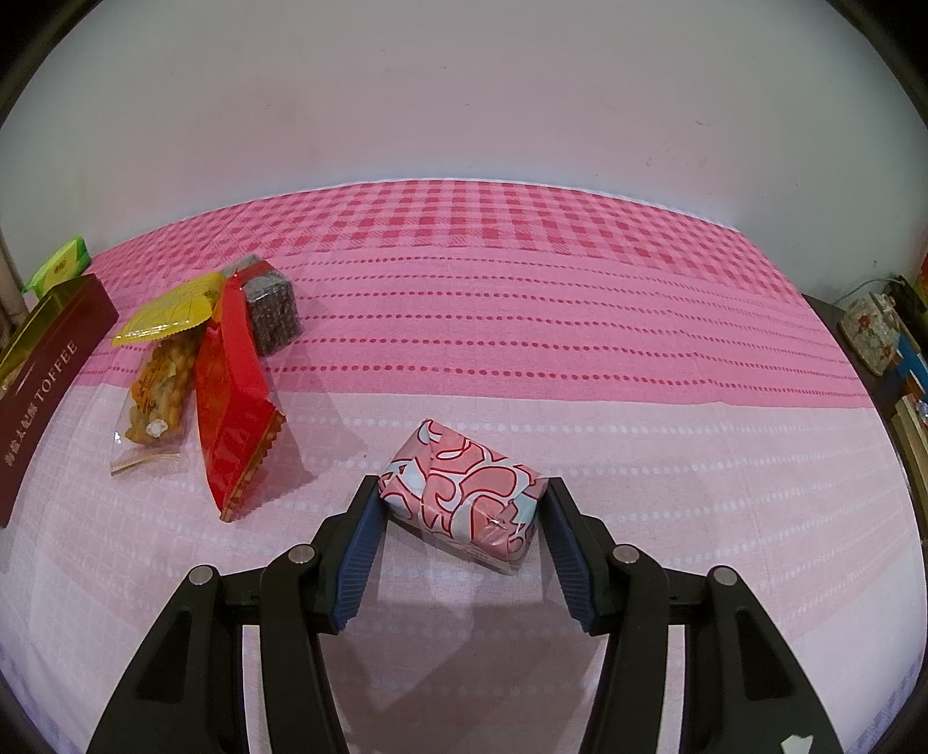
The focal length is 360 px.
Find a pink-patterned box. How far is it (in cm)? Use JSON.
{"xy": [464, 505], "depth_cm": 10.2}
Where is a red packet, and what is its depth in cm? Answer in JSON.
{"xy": [228, 400], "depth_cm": 10.3}
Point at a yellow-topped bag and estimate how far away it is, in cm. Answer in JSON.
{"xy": [156, 358], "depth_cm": 14.4}
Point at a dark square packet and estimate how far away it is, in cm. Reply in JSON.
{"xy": [270, 315], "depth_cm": 16.1}
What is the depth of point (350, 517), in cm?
9.0
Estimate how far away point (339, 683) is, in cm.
8.2
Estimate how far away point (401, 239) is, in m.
0.248
